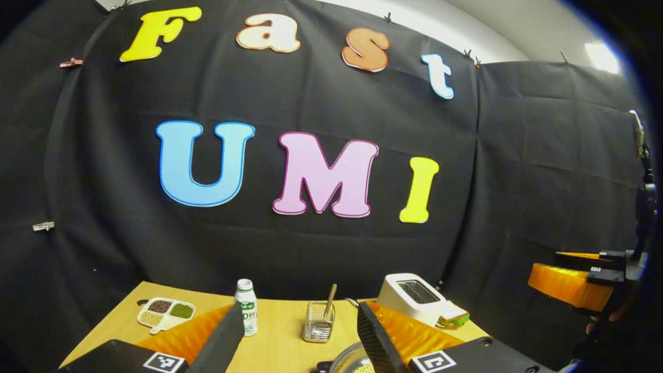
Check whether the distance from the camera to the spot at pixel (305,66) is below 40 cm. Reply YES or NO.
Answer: NO
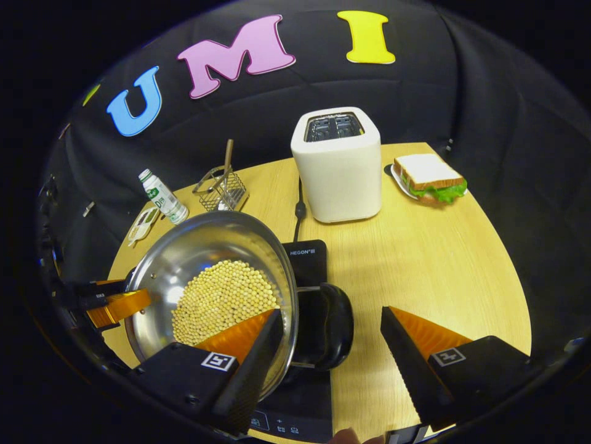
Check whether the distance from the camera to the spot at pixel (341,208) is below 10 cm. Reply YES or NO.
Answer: NO
